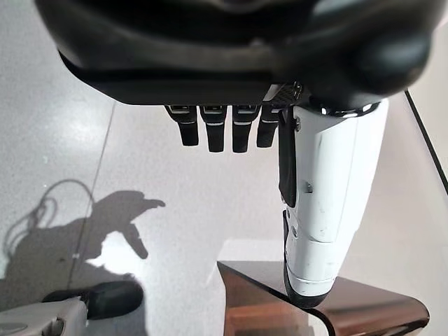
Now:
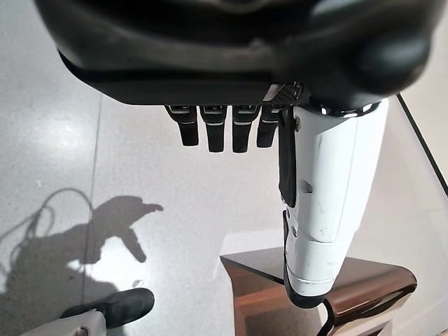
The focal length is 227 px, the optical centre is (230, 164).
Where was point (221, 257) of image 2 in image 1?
[218, 262]
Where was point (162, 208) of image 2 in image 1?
[163, 204]
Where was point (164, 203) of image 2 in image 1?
[166, 199]
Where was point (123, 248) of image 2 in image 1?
[119, 237]
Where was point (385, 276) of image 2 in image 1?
[395, 305]
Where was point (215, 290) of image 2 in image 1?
[208, 296]
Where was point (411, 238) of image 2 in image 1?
[423, 272]
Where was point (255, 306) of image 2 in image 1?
[247, 320]
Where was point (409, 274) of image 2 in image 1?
[421, 307]
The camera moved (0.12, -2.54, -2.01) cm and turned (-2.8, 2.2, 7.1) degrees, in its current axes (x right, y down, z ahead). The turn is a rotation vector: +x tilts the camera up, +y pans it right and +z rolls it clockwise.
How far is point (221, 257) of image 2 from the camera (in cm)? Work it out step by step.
Match in image 1: (218, 262)
Lens distortion: small
Corrected for the turn = (218, 262) rotated by (2.8, -2.2, -7.1) degrees = (221, 251)
Parallax in y = 251 - 257 = -6 px, too small to triangulate
Depth by eye ≈ 58.1 cm
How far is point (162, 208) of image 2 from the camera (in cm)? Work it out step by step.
Match in image 1: (163, 204)
Lens distortion: small
Corrected for the turn = (163, 204) rotated by (2.8, -2.2, -7.1) degrees = (159, 202)
Parallax in y = 202 - 208 = -6 px, too small to triangulate
Depth by eye ≈ 57.0 cm
